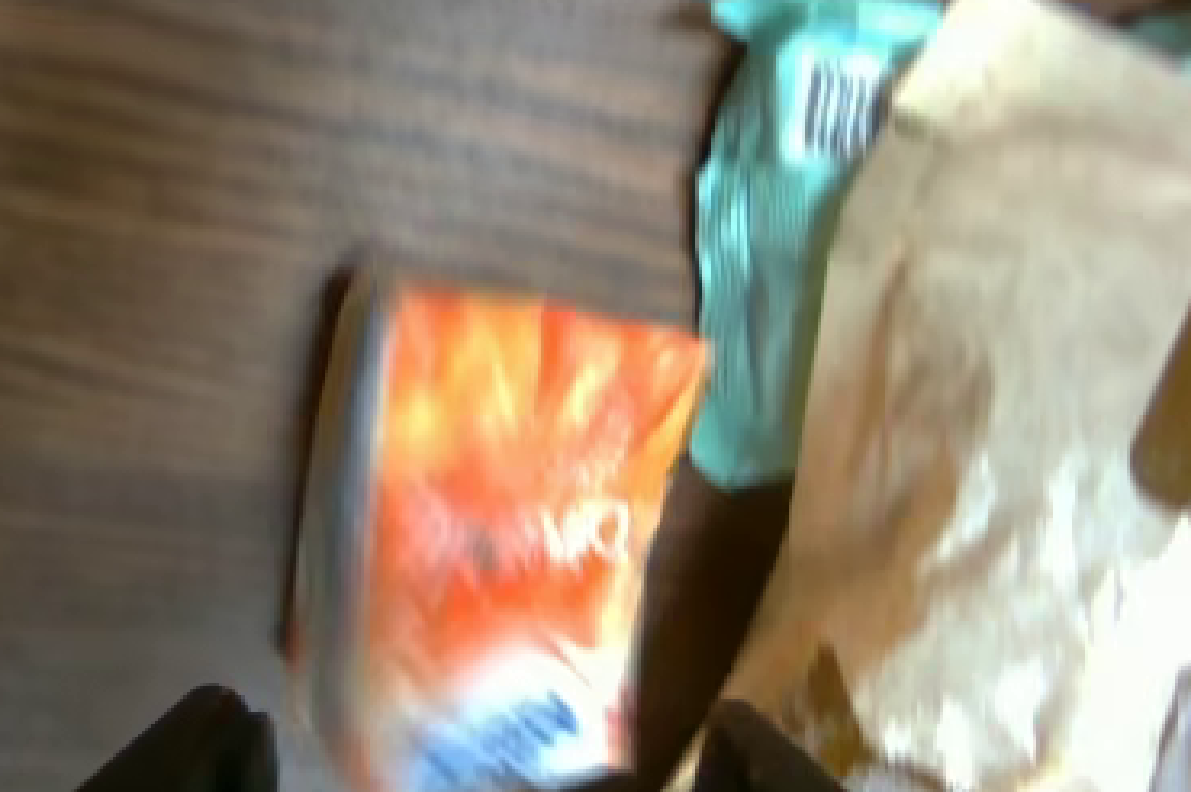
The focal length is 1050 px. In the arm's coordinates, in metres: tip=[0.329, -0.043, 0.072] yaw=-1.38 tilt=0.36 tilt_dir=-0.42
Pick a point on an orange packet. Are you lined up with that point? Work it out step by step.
Orange packet: pixel (506, 410)
Where the gripper would land: (392, 557)
Error right in the picture ≈ 0.016 m
Error up in the picture ≈ 0.020 m
Picture right, in the arm's axes = (cos(yaw), sin(yaw)) = (cos(-1.38), sin(-1.38)) = (0.190, -0.982)
Picture up, in the arm's axes = (-sin(yaw), cos(yaw)) = (0.982, 0.190)
Move = error right * picture right + error up * picture up = 0.016 * (0.190, -0.982) + 0.020 * (0.982, 0.190) = (0.023, -0.012) m
Target = tip + move = (0.329, -0.043) + (0.023, -0.012) = (0.352, -0.055) m
Length of the move = sqrt(0.023^2 + (-0.012)^2) = 0.026 m
Lined up (within 0.02 m)? 0.026 >= 0.02, so no
